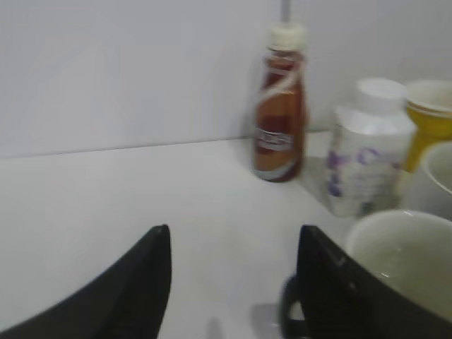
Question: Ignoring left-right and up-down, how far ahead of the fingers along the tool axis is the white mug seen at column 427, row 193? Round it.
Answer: 12 centimetres

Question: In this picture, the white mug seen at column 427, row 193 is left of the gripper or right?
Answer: Right

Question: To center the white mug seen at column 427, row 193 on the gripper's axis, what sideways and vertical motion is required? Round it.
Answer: Right by 14 centimetres, then down by 4 centimetres

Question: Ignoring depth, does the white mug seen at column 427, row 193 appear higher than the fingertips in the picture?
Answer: Yes

